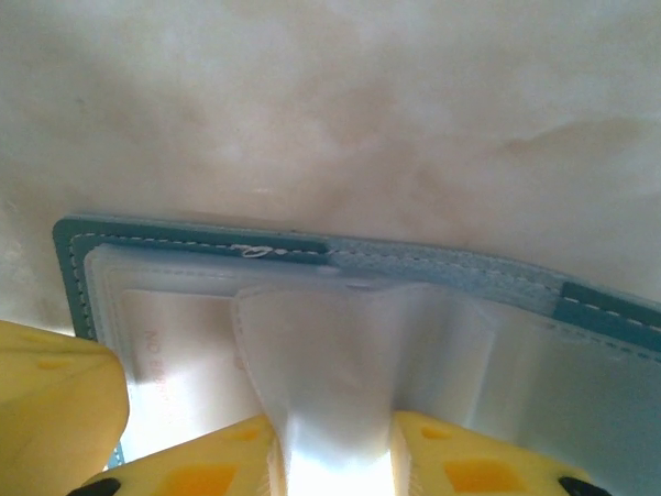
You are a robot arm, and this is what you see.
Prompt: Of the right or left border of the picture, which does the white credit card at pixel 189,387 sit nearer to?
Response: Left.

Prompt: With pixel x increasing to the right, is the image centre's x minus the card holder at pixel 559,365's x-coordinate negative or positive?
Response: Negative.

